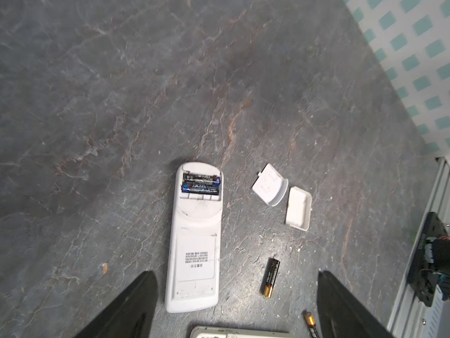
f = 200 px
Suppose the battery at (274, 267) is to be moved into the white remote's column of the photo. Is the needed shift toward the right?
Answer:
No.
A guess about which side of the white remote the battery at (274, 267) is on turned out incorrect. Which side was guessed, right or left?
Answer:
Left.
